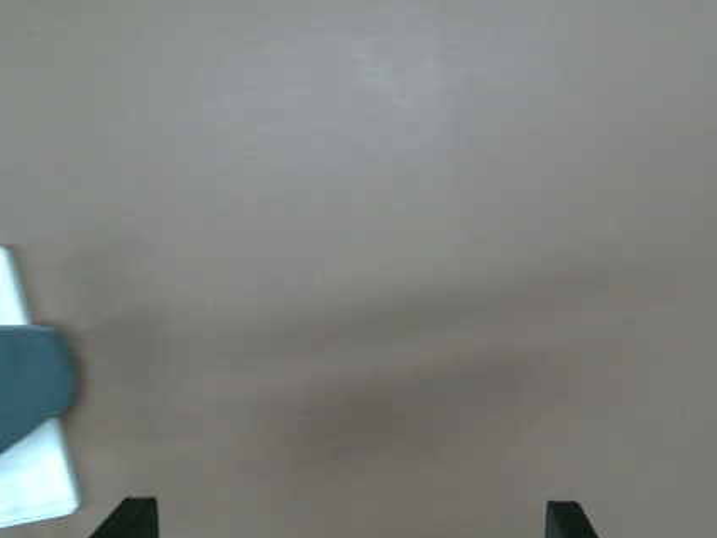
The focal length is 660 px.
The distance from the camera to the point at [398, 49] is 20.4 inches.
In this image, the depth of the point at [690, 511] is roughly 22.3 inches.
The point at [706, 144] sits 20.4 inches from the camera.
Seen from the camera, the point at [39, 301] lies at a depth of 22.2 inches.
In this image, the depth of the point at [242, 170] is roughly 21.2 inches.
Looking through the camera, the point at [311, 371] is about 22.1 inches away.
